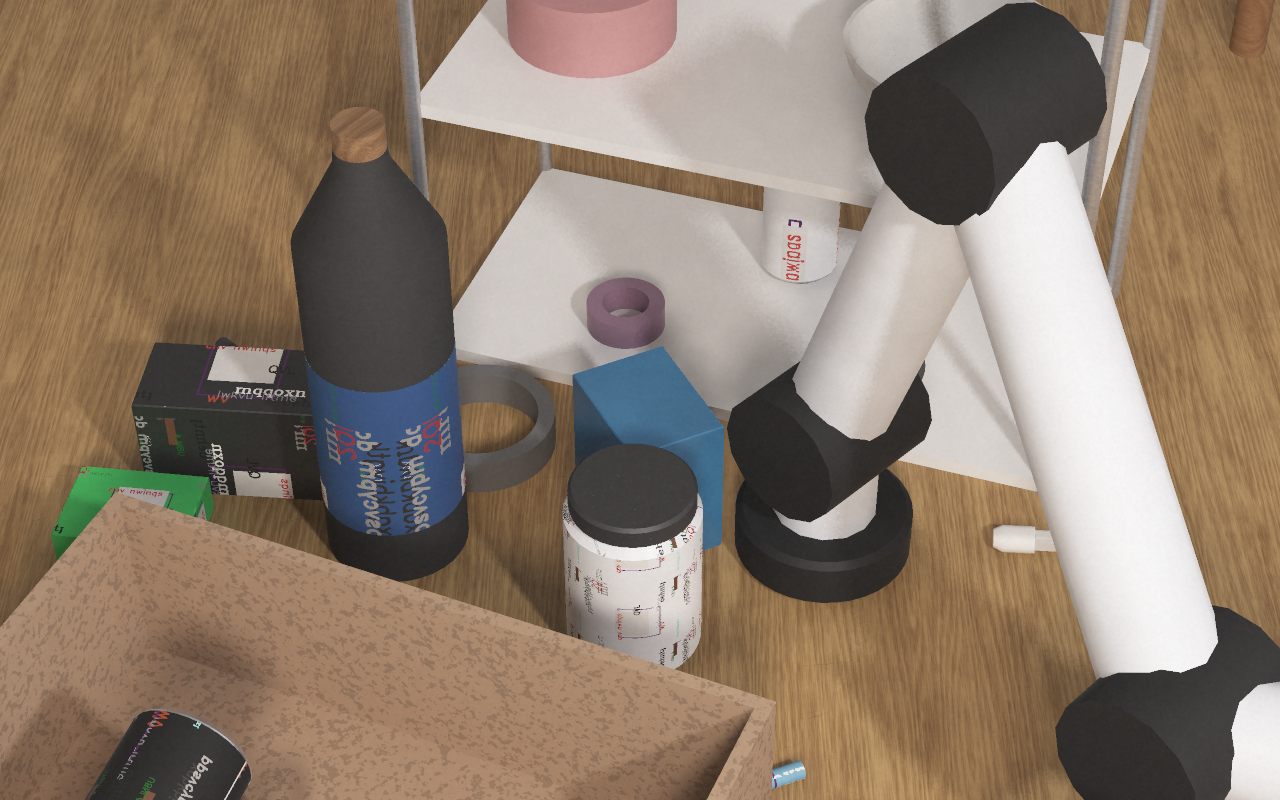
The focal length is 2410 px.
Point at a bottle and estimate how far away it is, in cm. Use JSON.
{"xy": [381, 359], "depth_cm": 135.8}
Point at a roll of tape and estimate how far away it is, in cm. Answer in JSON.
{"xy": [625, 327], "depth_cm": 161.3}
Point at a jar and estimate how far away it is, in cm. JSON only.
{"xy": [634, 553], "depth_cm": 134.3}
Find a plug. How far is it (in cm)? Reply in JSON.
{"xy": [1021, 539], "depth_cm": 148.3}
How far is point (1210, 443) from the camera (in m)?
1.57
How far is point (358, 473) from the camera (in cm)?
141.9
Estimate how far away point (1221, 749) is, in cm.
113.7
